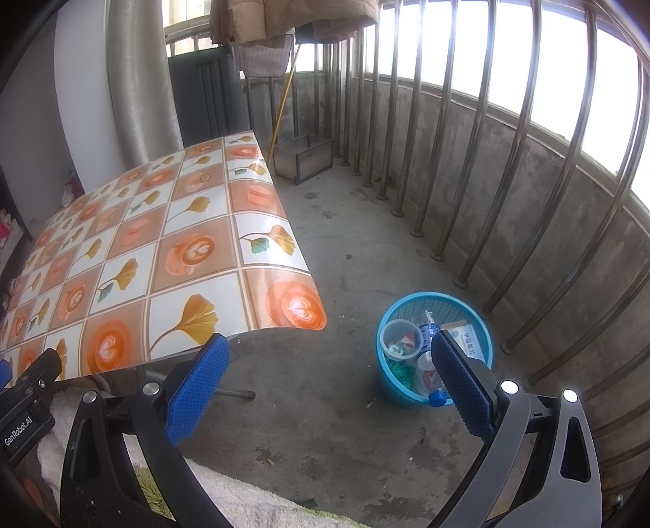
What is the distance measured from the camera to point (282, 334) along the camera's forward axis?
2.268 ft

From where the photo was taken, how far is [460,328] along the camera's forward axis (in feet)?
1.536

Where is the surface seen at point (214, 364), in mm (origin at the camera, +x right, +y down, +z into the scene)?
(-51, 43, 95)

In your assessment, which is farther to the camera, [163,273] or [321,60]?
[321,60]

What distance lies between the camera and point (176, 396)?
0.064 m

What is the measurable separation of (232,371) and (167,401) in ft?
2.082

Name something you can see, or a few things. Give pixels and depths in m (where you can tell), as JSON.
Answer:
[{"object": "bottle", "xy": [427, 365]}, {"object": "railing", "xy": [505, 178], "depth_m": 0.510}, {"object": "plastic cup", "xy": [400, 339], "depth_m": 0.486}, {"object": "carton", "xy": [463, 334], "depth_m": 0.451}]

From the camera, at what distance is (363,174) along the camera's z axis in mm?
1357

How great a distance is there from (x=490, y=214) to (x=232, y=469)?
96.2 centimetres

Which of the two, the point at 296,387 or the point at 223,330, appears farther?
the point at 296,387

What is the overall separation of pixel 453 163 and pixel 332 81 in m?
1.000

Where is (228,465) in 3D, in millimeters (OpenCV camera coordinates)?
(-250, 484, 425)

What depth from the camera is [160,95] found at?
0.618 m

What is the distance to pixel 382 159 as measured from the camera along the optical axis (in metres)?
1.126

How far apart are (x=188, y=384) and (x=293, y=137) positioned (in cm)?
177.4

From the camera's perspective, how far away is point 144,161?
0.709m

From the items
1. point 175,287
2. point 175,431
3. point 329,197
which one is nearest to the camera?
point 175,431

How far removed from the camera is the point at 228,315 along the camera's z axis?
0.184 metres
